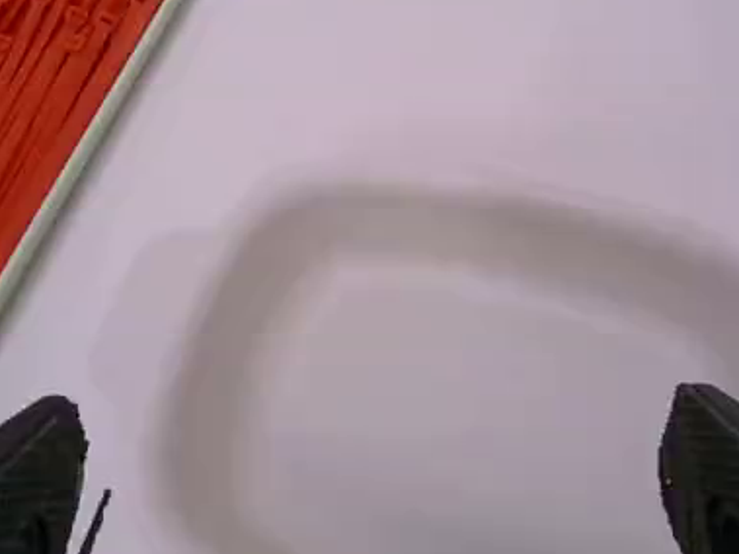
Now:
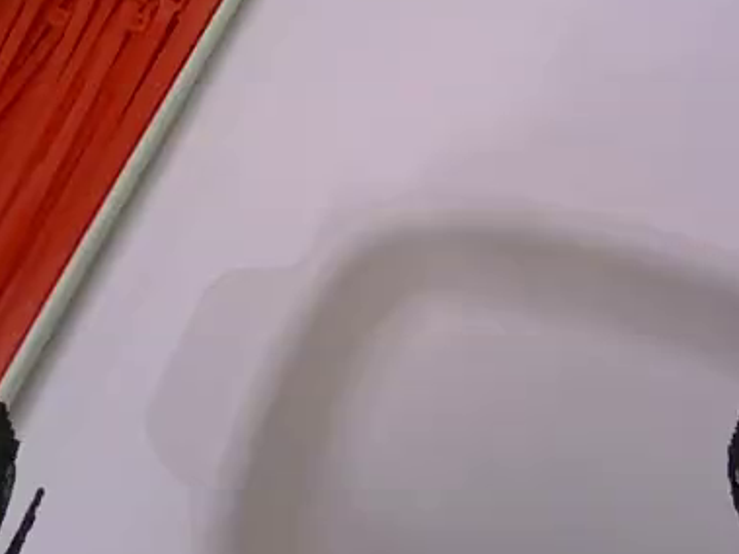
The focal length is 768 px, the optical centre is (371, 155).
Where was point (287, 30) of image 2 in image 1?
[210, 45]
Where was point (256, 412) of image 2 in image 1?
[185, 344]
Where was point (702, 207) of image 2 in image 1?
[568, 170]
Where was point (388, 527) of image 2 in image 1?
[307, 448]
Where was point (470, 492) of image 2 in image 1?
[377, 413]
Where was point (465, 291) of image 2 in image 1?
[367, 248]
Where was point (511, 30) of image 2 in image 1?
[405, 36]
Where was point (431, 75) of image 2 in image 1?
[337, 76]
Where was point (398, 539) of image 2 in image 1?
[315, 457]
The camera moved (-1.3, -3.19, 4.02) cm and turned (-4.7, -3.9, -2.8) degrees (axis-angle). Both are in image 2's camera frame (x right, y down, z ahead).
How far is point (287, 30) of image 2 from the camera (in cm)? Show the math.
Match in image 1: (210, 45)
Lens distortion: small
With the camera's turn undone = (210, 45) rotated by (4.7, 3.9, 2.8) degrees = (269, -25)
Parallax in y = -25 − 30 = -55 px
Pixels from centre = -25 − 155 = -180 px
Depth = (focal length × move down − pixels from centre × move ahead) / parallax = (768 × (-3.19) − (-180) × 4.02) / (-55) = (-2449.92 − (-723.6)) / (-55) = -1726.32 / (-55) = 31.4 cm
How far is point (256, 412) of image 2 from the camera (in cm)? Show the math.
Match in image 1: (185, 344)
Lens distortion: small
With the camera's turn undone = (185, 344) rotated by (4.7, 3.9, 2.8) degrees = (235, 268)
Parallax in y = 268 − 412 = -144 px
Pixels from centre = 268 − 155 = 113 px
Depth = (focal length × move down − pixels from centre × move ahead) / parallax = (768 × (-3.19) − 113 × 4.02) / (-144) = (-2449.92 − 454.26) / (-144) = -2904.18 / (-144) = 20.2 cm
